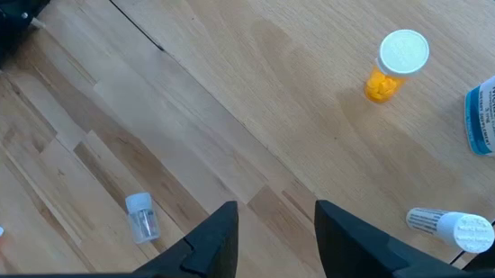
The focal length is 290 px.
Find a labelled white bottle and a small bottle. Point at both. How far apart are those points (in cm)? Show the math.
Labelled white bottle: pixel (464, 229), depth ≈ 13.8 cm
Small bottle: pixel (404, 48), depth ≈ 16.4 cm
Difference across the image ≈ 9.9 cm
Depth difference = 16.4 - 13.8 = 2.6 cm
Total distance = √(difference across the image² + depth difference²) = √(9.9² + 2.6²) = 10.2 cm
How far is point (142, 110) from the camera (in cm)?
42.4
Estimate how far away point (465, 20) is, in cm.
21.9
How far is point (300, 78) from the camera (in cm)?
23.7
